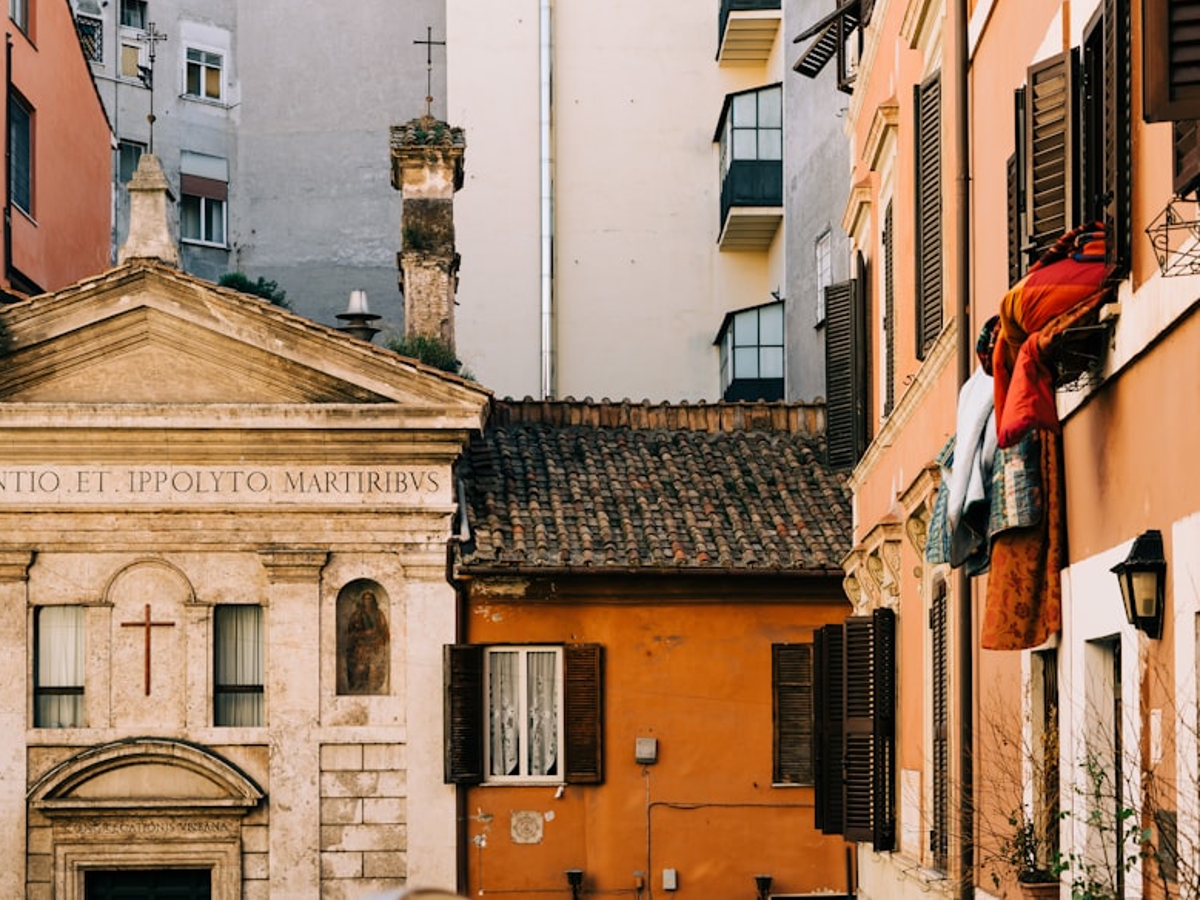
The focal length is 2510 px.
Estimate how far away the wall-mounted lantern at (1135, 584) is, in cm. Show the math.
Opposite edges: (1149, 529), (1149, 638)
True span ~ 35.7 cm
Span in pixels = 638 - 529 = 109 px
Depth = focal length * true span / span in pixels = 2510 * 35.7 / 109 = 822.1 cm
